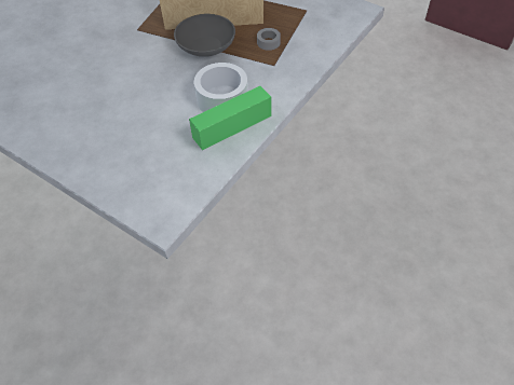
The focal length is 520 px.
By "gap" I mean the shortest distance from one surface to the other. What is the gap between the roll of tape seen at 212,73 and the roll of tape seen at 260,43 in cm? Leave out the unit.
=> 11.5
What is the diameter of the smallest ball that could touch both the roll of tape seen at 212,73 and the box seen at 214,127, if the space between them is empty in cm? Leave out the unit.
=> 0.6
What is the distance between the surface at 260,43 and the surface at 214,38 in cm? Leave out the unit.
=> 10.3
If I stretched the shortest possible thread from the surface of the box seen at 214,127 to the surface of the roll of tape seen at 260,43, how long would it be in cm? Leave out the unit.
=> 16.0
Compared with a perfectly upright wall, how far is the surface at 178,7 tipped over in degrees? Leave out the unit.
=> 0
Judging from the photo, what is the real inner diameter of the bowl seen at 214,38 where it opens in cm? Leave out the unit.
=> 12.0
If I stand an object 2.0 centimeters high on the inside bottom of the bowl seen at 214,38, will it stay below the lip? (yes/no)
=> yes
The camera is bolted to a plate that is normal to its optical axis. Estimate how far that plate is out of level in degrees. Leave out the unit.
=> 36
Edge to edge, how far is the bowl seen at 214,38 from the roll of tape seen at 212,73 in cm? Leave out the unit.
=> 4.5
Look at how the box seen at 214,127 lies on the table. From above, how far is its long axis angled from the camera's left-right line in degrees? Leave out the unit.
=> 33
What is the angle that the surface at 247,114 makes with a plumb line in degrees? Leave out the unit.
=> 1
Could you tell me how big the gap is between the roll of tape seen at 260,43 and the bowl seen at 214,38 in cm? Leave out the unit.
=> 4.7
